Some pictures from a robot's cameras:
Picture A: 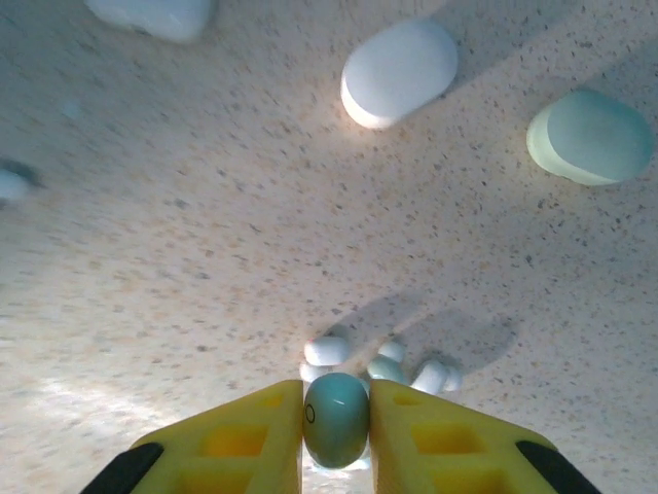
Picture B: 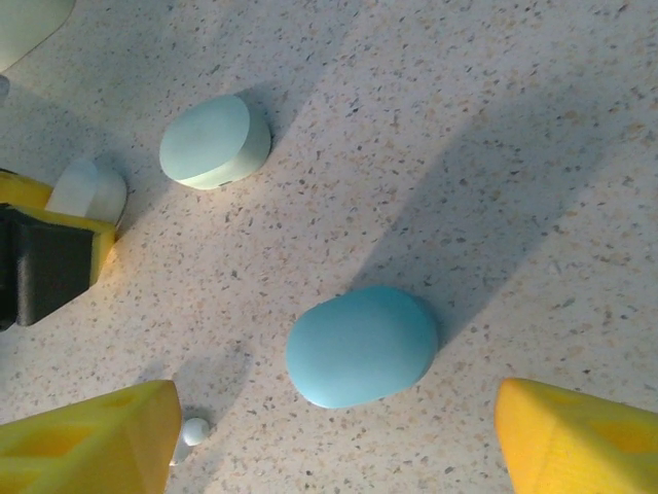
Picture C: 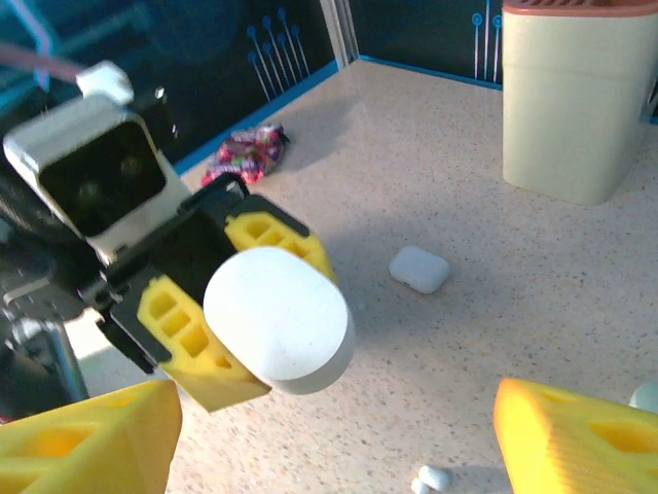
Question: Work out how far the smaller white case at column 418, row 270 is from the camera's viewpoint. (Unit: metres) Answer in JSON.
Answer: {"result_m": 0.419}

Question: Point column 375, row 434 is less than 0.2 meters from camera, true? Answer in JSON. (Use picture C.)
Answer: {"result": false}

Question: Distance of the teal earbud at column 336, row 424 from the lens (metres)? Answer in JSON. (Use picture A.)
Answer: {"result_m": 0.085}

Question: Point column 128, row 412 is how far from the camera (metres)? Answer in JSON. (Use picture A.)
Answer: {"result_m": 0.200}

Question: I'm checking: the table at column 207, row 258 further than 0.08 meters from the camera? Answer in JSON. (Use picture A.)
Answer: {"result": true}

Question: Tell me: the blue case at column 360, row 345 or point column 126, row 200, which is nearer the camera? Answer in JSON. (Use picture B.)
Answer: {"result": "blue case at column 360, row 345"}

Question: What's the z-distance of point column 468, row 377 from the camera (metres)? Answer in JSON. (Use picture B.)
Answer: {"result_m": 0.154}

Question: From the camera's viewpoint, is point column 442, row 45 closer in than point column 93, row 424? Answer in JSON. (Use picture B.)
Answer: {"result": false}

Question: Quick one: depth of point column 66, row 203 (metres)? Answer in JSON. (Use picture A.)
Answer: {"result_m": 0.200}

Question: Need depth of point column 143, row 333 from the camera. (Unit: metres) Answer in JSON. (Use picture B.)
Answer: {"result_m": 0.229}

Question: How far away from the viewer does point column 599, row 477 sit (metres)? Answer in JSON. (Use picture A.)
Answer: {"result_m": 0.223}

